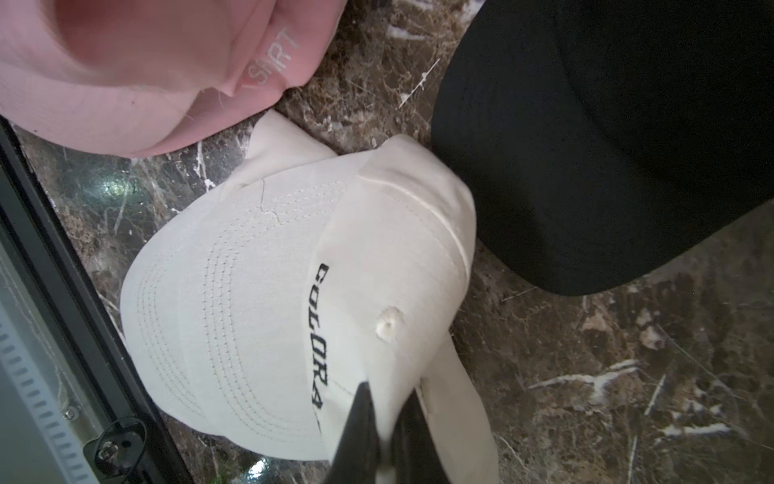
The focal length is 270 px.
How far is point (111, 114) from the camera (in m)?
0.147
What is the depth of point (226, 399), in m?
0.165
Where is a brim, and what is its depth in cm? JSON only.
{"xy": [581, 220], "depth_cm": 15.0}
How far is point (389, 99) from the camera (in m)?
0.171
